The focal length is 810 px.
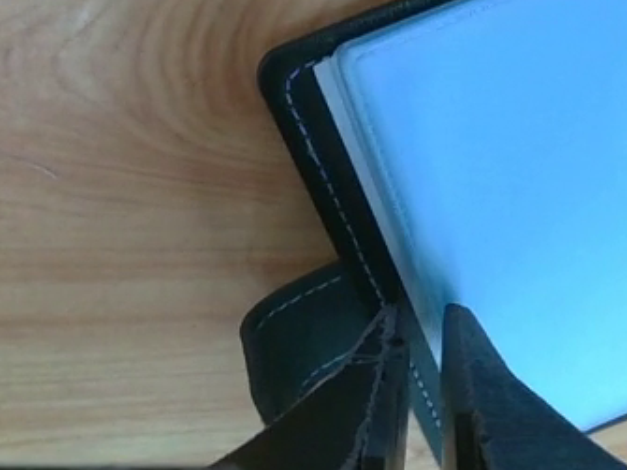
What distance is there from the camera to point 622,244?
0.14 m

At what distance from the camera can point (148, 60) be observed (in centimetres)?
12.9

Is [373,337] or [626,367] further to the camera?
[626,367]

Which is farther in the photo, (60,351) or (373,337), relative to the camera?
(60,351)

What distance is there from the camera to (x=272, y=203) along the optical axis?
0.14m

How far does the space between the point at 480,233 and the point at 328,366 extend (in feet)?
0.12

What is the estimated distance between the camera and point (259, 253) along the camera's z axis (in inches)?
5.76

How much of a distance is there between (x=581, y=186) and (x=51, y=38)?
0.09 m

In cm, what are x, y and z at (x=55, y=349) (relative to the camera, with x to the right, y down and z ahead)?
(-4.5, 2.0, 15.2)

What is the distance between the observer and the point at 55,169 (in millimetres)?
136

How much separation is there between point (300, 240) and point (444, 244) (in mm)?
26

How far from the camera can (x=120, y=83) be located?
0.13m

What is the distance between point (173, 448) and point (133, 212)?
0.171 feet

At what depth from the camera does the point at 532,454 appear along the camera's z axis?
0.259ft

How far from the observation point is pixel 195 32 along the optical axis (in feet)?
0.42

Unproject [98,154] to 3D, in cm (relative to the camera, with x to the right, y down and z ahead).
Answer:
(-3.4, -1.3, 13.5)

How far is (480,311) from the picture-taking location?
0.482 feet

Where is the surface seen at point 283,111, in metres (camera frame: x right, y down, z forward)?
(-0.004, -0.020, 0.130)

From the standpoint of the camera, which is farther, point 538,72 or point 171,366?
point 171,366

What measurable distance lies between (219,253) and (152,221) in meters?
0.01
